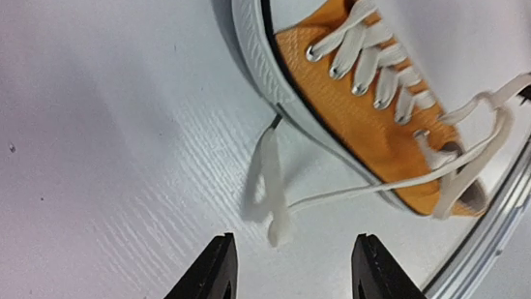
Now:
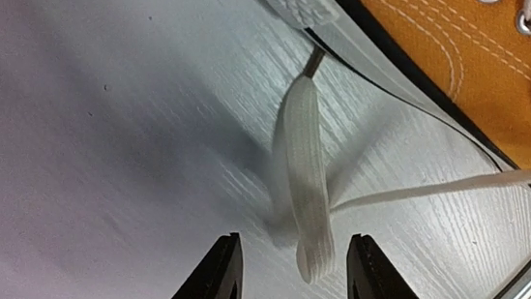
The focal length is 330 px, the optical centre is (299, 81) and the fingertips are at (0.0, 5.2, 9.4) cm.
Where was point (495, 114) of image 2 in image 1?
[368, 149]
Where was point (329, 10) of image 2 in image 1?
[291, 95]
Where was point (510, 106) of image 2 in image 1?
[375, 144]
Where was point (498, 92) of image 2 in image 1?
[368, 137]
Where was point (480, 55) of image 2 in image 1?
[357, 119]
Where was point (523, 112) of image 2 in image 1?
[383, 147]
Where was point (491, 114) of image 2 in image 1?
[366, 149]
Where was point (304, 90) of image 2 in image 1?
[271, 135]
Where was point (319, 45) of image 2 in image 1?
[280, 113]
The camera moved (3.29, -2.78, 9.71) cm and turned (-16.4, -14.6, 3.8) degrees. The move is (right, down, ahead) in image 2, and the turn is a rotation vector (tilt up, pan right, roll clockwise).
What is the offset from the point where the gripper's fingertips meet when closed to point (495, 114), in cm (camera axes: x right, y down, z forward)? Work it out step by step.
Same point in image 1: (368, 149)
Lens distortion: large, but it mostly cancels out here
Without the rotation = (368, 149) rotated by (16.4, 14.6, -3.8) degrees = (463, 47)
Parallax in y = 47 - 114 = -67 px
Pixels from centre = 47 - 81 = -34 px
Depth = (focal length * move down - pixels from centre * move ahead) / parallax = (330 * (-2.78) - (-34) * 9.71) / (-67) = (-917.4 - (-330.14)) / (-67) = -587.26 / (-67) = 8.8 cm
Right of the camera ~ 6.0 cm
Down from the camera ~ 1.0 cm
Offset = (right, down, depth) - fingertips = (6.0, 1.0, 8.8) - (0.0, 5.2, 9.4) = (6.0, -4.2, -0.6) cm
Is that point where the fingertips would close? no
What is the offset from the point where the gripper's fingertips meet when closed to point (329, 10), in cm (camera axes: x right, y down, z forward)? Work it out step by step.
Same point in image 1: (291, 95)
Lens distortion: small
Without the rotation = (291, 95) rotated by (16.4, 14.6, -3.8) degrees = (376, -5)
Parallax in x = 376 - 329 = 47 px
Pixels from centre = 376 - 299 = 77 px
Depth = (focal length * move right - pixels from centre * move ahead) / parallax = (330 * 3.29 - 77 * 9.71) / 47 = (1085.7 - 747.67) / 47 = 338.03 / 47 = 7.2 cm
Right of the camera = (x - centre x) * depth / focal length = (329 - 299) * 7.2 / 330 = 0.7 cm
Down from the camera = (y - centre y) * depth / focal length = (10 - 81) * 7.2 / 330 = -1.5 cm
Offset = (right, down, depth) - fingertips = (0.7, -1.5, 7.2) - (0.0, 5.2, 9.4) = (0.7, -6.7, -2.2) cm
Is that point where the fingertips would close? no
